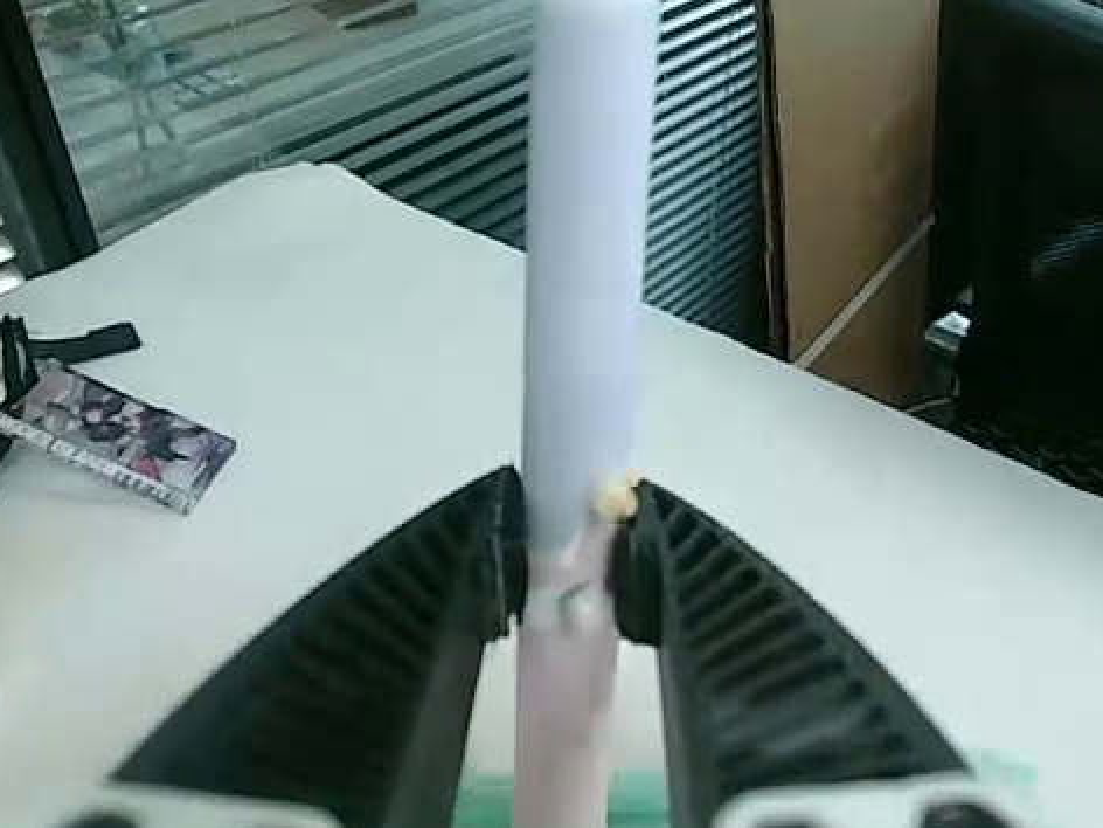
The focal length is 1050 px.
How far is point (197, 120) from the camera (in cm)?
73.3
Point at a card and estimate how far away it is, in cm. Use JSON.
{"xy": [111, 433], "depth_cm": 49.7}
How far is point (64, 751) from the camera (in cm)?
38.7
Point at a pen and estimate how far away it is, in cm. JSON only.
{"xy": [590, 153], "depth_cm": 11.7}
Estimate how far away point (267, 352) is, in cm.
58.4
